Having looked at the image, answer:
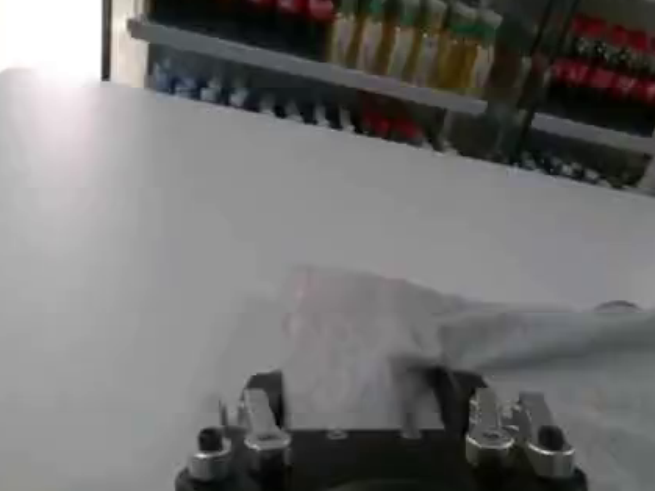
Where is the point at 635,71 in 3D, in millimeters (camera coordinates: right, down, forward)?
(808, -456, 1344)

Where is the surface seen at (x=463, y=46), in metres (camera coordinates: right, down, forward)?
(0.337, -0.493, 1.280)

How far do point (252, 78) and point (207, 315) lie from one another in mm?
1312

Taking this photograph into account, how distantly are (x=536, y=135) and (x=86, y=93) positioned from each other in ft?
4.611

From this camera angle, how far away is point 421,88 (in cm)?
129.4

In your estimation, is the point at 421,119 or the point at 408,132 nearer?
the point at 408,132

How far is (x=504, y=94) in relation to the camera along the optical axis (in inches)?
50.49

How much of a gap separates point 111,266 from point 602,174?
1608 mm

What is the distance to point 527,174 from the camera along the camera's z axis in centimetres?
60.4

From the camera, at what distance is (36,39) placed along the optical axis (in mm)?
1755

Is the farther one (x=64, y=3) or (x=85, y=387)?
(x=64, y=3)

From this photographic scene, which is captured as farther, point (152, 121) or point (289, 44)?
point (289, 44)

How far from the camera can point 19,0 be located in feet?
5.577

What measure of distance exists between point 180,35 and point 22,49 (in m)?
0.920

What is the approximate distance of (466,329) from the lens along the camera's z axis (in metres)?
0.269

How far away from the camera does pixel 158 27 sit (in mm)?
1186

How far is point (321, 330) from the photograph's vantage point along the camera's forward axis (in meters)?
0.255

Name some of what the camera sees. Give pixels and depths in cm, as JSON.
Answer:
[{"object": "grey cloth", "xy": [566, 387], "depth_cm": 25.9}]
